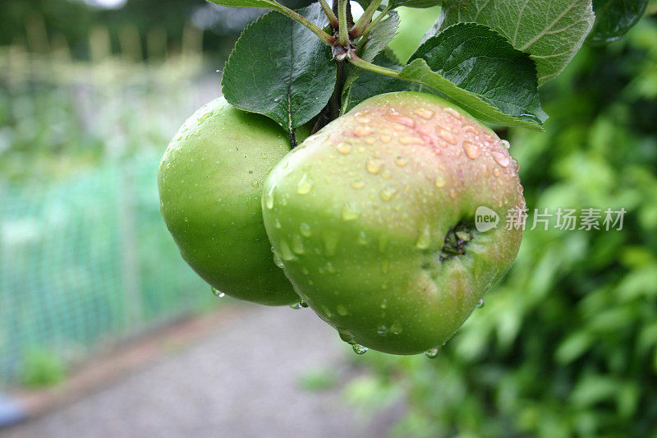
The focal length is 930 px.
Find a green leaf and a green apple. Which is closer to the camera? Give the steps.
Green leaf: at (479, 74), depth ≈ 31.8 cm
Green apple: at (395, 220), depth ≈ 28.1 cm
Comparison: 28.1 < 31.8
Answer: green apple
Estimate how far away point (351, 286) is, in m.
0.286
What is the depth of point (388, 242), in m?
0.282
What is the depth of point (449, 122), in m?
0.296
